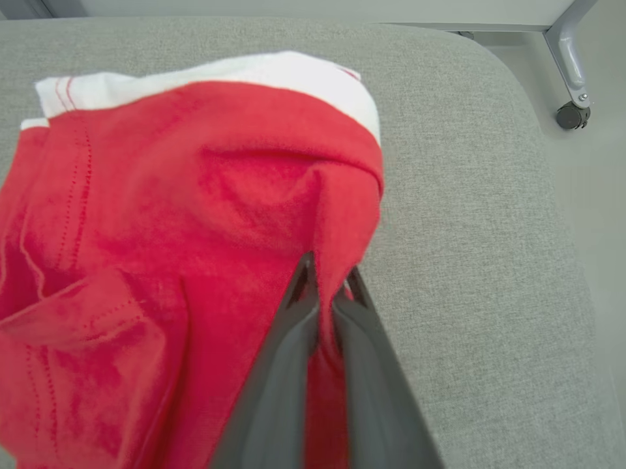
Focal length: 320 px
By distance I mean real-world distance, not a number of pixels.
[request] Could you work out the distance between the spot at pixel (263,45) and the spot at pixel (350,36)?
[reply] 5.5 cm
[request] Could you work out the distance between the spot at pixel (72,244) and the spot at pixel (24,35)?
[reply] 13.5 cm
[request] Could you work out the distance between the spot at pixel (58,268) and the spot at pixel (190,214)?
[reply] 5.7 cm
